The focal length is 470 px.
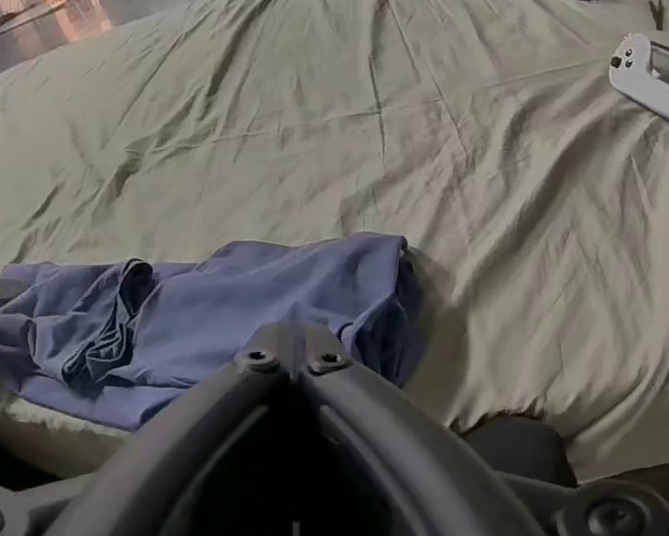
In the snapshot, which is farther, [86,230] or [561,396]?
[86,230]

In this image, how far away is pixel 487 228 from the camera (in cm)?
37.2

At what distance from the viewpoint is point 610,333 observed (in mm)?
291

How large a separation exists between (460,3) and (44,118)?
0.817 m

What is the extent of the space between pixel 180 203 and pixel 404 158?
0.246 metres

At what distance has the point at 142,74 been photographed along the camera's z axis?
2.601 ft

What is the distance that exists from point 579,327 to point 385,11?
628mm

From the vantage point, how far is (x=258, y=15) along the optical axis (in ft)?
2.779

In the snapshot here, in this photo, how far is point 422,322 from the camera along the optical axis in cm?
33.8

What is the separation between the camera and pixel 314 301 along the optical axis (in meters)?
0.315

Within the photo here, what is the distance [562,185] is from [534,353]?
163 mm

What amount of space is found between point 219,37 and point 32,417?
29.75 inches

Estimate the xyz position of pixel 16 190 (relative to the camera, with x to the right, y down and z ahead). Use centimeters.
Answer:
(-48.7, -8.9, 60.4)

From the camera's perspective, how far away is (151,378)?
1.053 ft

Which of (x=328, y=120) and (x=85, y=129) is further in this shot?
(x=85, y=129)

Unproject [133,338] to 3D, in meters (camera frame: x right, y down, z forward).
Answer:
(-0.150, 0.061, 0.341)

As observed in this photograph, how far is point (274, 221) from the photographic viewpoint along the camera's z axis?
440mm

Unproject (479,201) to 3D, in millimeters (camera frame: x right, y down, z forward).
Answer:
(126, -53, 393)

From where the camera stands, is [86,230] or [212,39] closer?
[86,230]

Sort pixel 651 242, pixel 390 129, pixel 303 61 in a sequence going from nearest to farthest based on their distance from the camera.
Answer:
1. pixel 651 242
2. pixel 390 129
3. pixel 303 61

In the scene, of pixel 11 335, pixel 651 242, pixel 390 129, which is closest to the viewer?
pixel 651 242

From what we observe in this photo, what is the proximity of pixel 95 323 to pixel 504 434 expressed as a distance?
31.0 cm

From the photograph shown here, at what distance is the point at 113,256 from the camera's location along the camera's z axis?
457 millimetres
